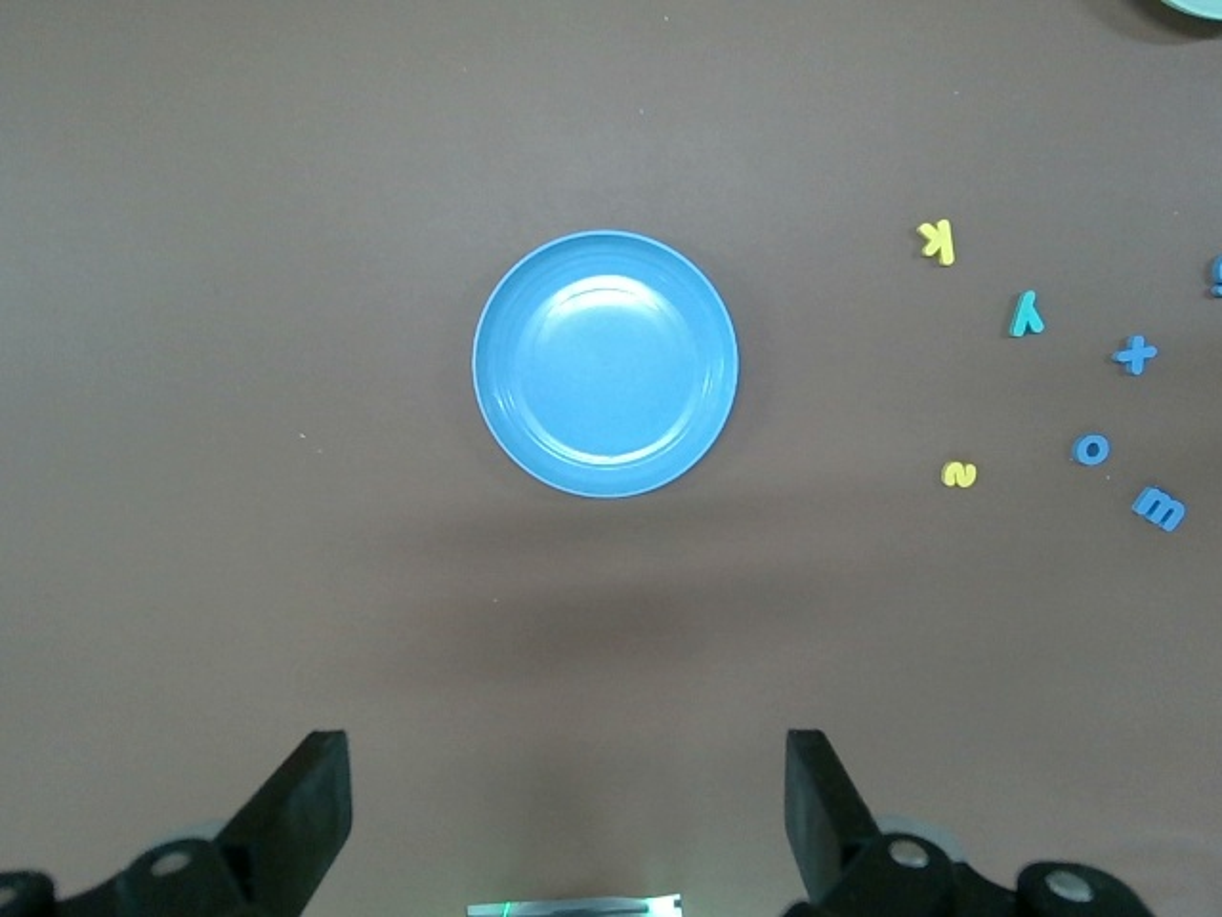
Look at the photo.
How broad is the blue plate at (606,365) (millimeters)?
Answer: around 197mm
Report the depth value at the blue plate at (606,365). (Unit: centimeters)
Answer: around 56.7cm
